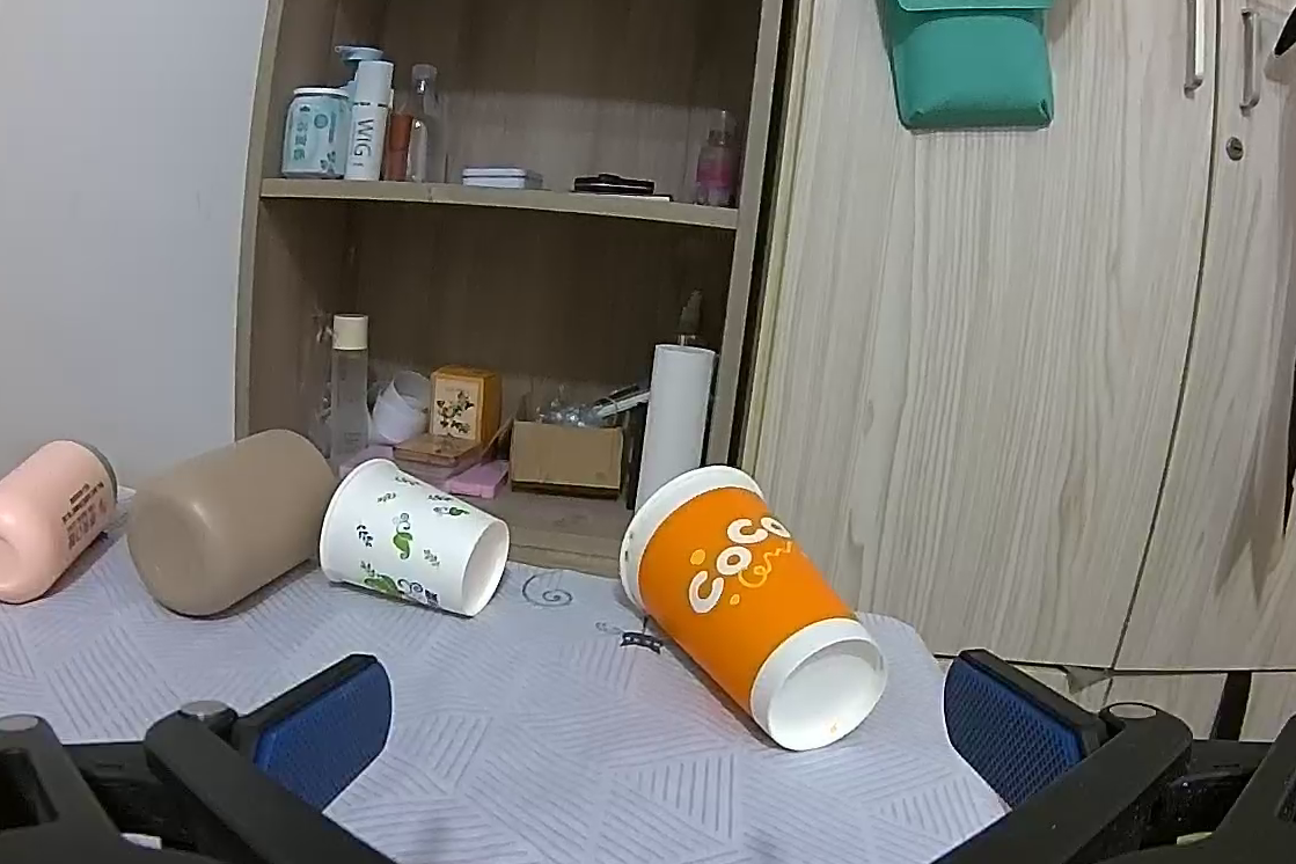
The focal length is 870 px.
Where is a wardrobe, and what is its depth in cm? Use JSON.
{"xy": [1018, 408], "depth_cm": 69.0}
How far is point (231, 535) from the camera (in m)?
0.369
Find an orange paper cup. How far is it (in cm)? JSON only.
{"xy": [716, 570], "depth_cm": 38.4}
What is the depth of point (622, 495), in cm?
92.8
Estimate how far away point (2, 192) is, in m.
1.088
